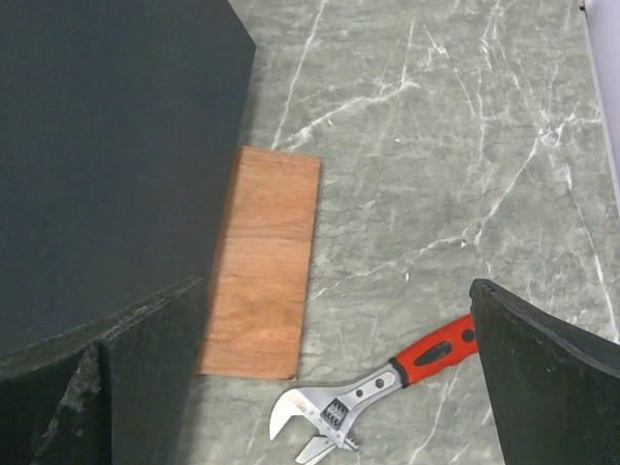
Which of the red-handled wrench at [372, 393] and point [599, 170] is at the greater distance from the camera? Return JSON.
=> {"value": "point [599, 170]"}
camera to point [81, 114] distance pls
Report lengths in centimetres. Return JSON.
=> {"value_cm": 27.2}
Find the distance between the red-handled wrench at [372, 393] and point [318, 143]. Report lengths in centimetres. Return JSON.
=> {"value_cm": 25.8}
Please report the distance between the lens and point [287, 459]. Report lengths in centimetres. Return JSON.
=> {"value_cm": 39.4}
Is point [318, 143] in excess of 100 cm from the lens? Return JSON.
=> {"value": false}
